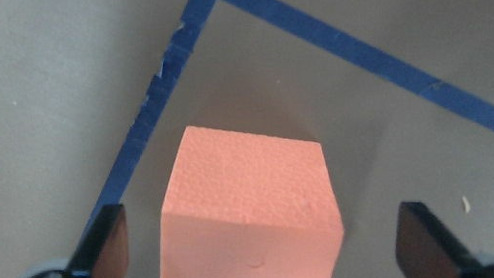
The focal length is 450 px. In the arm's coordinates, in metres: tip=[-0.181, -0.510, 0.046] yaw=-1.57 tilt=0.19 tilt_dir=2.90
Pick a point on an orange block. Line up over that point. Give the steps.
Orange block: pixel (251, 241)
Going straight down, the gripper lands at: (260, 214)
Error right in the picture ≈ -0.003 m
Error up in the picture ≈ 0.000 m
Picture right, in the arm's axes = (cos(yaw), sin(yaw)) = (cos(-1.57), sin(-1.57)) = (0.001, -1.000)
Picture up, in the arm's axes = (-sin(yaw), cos(yaw)) = (1.000, 0.001)
Move = error right × picture right + error up × picture up = -0.003 × (0.001, -1.000) + 0.000 × (1.000, 0.001) = (0.000, 0.003) m
New position = tip + move = (-0.181, -0.510) + (0.000, 0.003) = (-0.181, -0.507) m
Distance to move = √(0.000² + 0.003²) = 0.003 m
Lined up to begin with (within 0.02 m)? 0.003 < 0.02, so yes
